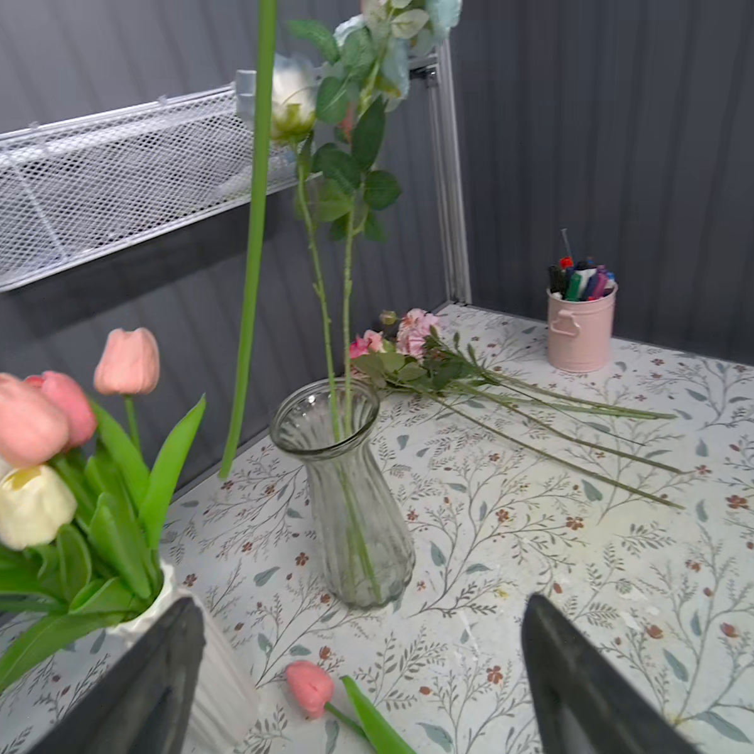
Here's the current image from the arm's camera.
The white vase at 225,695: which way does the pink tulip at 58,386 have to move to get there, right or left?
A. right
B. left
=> A
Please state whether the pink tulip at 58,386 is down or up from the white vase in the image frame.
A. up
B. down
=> A
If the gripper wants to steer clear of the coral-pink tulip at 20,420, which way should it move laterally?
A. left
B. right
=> B
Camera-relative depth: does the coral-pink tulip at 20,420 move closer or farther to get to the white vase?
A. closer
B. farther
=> B
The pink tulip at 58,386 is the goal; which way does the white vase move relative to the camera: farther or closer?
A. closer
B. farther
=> A
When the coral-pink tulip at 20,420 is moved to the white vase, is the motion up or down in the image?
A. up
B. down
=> B
